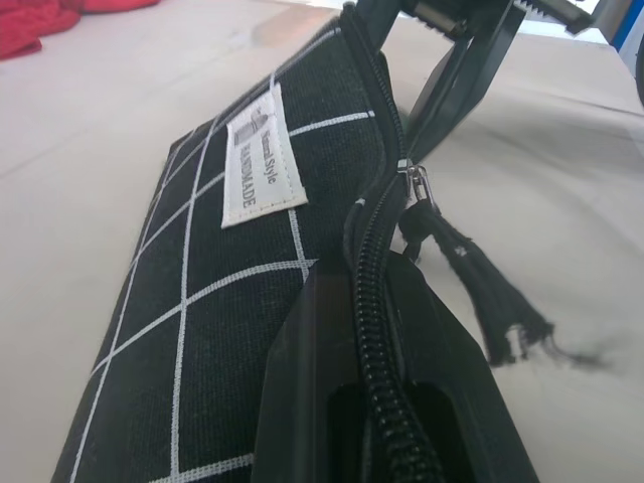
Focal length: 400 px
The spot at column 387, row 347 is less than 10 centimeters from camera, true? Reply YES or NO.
YES
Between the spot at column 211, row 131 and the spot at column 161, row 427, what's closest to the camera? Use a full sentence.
Looking at the spot at column 211, row 131 and the spot at column 161, row 427, the camera sits closer to the spot at column 161, row 427.
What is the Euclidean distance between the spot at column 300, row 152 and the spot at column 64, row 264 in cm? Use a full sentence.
A string stretched from the spot at column 300, row 152 to the spot at column 64, row 264 would measure 12.0 centimeters.
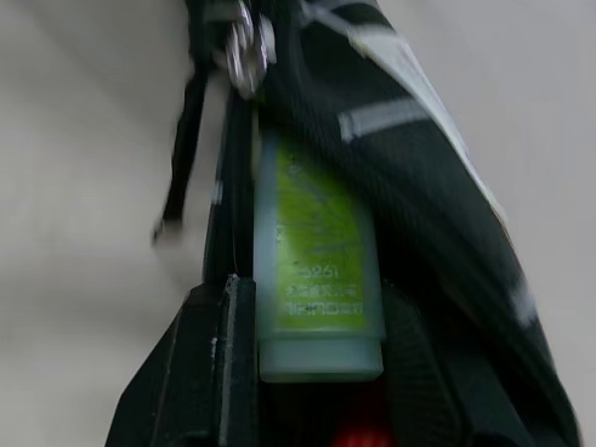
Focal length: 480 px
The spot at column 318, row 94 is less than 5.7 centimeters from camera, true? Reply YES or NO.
NO
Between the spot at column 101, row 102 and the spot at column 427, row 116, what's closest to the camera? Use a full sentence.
Looking at the spot at column 101, row 102 and the spot at column 427, row 116, the camera sits closer to the spot at column 427, row 116.
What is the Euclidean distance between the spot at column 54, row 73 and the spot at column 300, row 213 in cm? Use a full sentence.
A string stretched from the spot at column 54, row 73 to the spot at column 300, row 213 would measure 10.0 centimeters.
